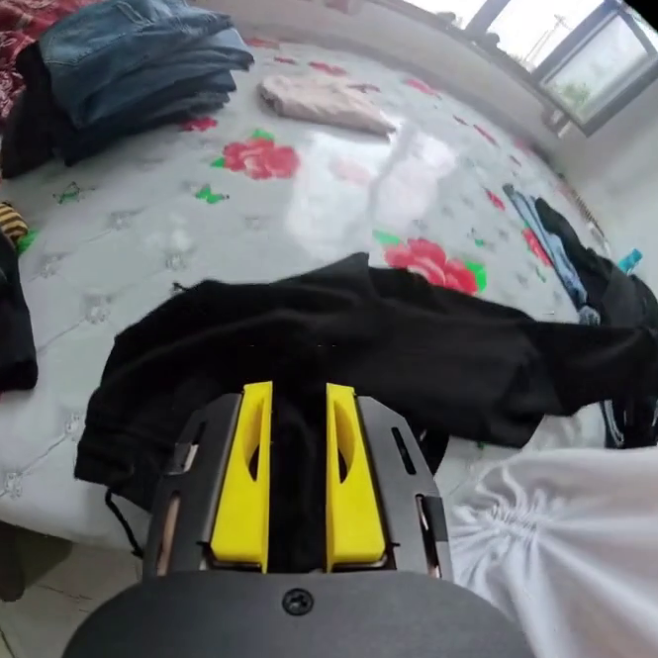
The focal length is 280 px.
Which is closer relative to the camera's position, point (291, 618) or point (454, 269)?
point (291, 618)

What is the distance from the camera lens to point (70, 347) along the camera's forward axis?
23.7 cm

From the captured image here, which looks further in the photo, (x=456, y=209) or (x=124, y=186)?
(x=456, y=209)

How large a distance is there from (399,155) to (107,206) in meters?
0.630

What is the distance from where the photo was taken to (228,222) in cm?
37.8

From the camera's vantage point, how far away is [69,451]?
19.0cm

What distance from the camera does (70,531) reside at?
156mm

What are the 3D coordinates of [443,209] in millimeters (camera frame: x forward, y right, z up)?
(575, 253, 272)

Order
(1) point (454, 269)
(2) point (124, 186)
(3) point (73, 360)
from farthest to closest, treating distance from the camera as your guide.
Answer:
(1) point (454, 269) > (2) point (124, 186) > (3) point (73, 360)

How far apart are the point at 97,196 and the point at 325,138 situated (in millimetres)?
469

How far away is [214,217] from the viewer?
0.375m

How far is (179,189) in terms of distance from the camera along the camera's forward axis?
1.250 feet

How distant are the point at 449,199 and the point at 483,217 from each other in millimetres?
108

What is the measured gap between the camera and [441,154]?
2.397 feet

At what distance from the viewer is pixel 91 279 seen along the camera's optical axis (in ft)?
0.916

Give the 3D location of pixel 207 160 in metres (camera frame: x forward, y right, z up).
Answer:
(0.426, -0.203, 0.309)

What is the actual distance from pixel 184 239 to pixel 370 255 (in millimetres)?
267

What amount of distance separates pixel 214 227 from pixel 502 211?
77.0cm

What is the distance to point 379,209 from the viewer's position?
1.623ft

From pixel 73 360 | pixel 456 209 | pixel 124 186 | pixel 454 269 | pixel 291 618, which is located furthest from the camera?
pixel 456 209

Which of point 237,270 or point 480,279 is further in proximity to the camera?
point 480,279

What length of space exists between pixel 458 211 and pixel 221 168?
506 mm

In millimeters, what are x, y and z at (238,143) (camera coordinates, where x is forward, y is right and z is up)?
(470, -161, 368)
